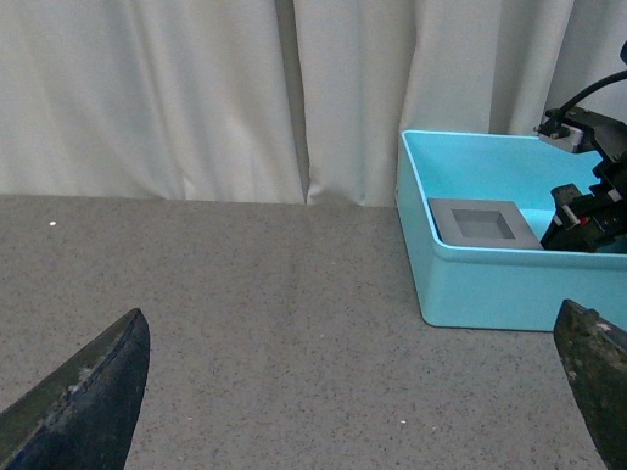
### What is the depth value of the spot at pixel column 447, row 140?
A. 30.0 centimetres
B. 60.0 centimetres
B. 60.0 centimetres

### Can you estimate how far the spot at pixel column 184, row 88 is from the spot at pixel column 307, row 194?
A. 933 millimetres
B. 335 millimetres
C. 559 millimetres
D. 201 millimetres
D. 201 millimetres

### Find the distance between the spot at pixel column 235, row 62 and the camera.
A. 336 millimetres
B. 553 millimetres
B. 553 millimetres

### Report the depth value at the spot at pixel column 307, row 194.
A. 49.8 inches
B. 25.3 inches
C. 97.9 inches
B. 25.3 inches

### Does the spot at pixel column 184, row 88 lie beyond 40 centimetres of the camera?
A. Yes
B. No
A. Yes

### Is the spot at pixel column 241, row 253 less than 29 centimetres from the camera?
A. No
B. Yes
A. No

